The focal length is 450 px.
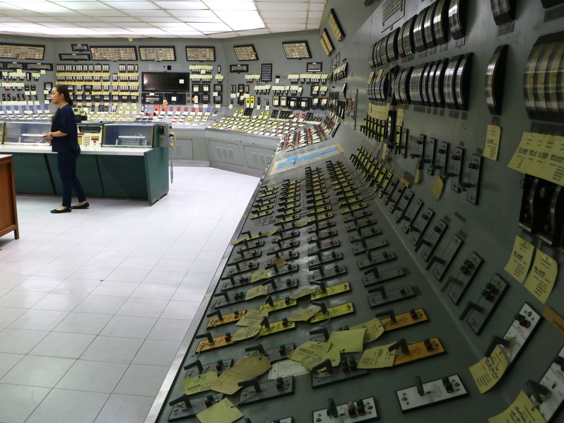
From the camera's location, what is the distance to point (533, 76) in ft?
3.54

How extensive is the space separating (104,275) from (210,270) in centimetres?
102

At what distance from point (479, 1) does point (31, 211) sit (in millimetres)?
6713

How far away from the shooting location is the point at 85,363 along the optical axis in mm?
2907

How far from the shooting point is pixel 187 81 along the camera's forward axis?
11107mm

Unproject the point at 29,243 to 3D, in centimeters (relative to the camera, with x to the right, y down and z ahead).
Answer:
(-297, 37, 522)

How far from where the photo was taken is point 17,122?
24.1ft

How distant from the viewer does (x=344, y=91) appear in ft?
18.1

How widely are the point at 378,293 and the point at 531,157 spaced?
2.32ft

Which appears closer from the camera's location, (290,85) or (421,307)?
(421,307)

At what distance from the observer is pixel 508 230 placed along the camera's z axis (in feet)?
4.12

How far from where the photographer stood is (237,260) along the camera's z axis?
7.93ft

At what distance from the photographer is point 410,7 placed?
93.5 inches

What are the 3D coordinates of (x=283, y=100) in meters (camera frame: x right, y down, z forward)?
(0.03, -2.40, 9.75)

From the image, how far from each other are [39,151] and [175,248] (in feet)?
11.4

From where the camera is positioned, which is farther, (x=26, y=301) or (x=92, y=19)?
(x=92, y=19)

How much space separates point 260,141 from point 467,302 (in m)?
7.94

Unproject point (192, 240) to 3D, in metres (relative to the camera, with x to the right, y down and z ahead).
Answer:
(-1.10, 0.35, 5.52)

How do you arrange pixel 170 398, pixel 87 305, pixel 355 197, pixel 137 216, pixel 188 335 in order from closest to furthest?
pixel 170 398 → pixel 188 335 → pixel 355 197 → pixel 87 305 → pixel 137 216

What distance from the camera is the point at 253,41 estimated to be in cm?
991

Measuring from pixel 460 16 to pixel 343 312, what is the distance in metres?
1.14

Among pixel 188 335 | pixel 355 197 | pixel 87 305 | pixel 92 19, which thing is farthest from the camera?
pixel 92 19

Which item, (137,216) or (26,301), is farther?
(137,216)
